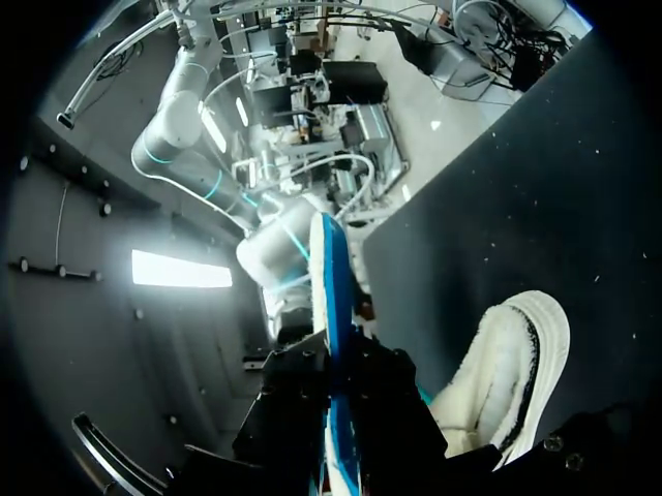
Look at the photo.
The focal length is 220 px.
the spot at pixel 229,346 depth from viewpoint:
407.2 cm
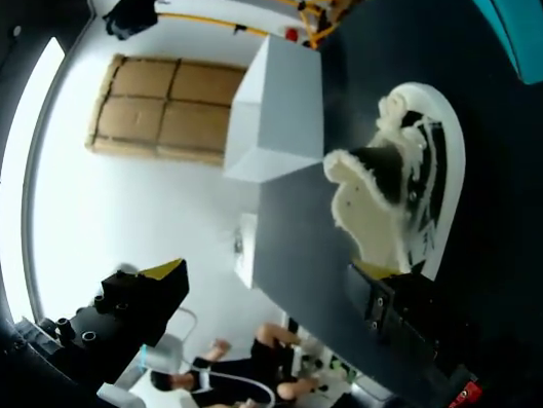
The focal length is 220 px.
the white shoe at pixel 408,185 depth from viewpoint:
15.0 cm
